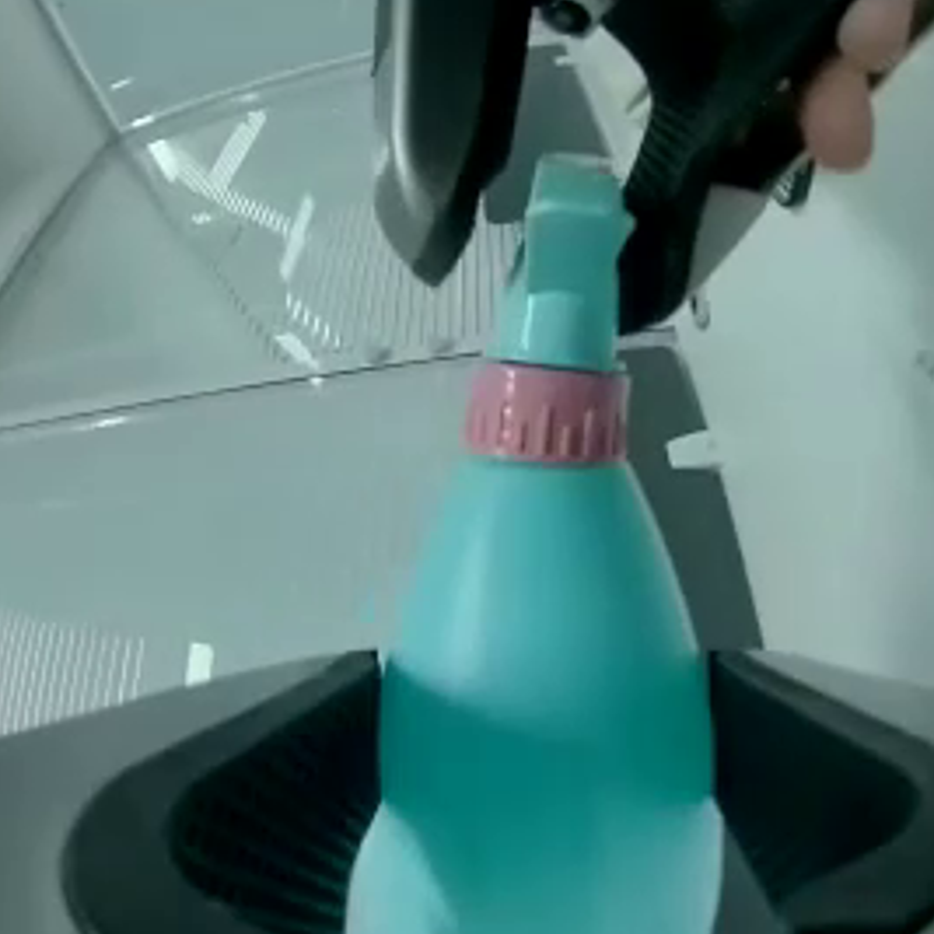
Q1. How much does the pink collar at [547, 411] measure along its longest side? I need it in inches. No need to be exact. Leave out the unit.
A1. 1

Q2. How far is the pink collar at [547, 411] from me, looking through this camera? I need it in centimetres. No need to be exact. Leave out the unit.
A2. 8

